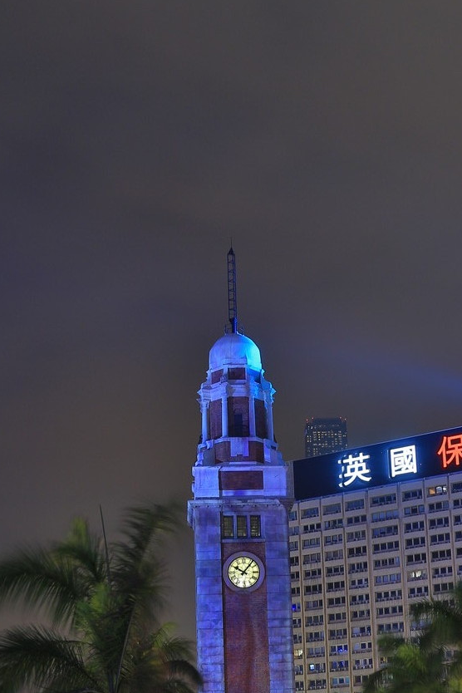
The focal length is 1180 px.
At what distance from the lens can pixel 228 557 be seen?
206 ft

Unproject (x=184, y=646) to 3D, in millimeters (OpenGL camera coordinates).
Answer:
(-1163, -7532, -28930)

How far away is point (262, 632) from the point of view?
61482 millimetres

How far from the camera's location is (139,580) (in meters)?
16.7

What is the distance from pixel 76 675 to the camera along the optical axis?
16338 mm

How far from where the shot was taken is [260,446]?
6551cm

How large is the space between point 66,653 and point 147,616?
1.34 m

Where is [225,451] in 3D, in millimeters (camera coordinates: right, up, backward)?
(-298, -5895, -65219)

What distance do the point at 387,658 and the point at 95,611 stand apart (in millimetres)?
30974

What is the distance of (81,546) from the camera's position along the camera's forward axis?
16.7 metres

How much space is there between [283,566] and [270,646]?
4417mm

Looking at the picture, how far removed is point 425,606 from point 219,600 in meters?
25.2

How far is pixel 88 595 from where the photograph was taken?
16.4 m

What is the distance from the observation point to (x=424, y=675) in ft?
132

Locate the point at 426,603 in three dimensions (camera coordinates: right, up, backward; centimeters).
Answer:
(663, -872, -3908)

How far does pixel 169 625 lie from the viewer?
27361 millimetres
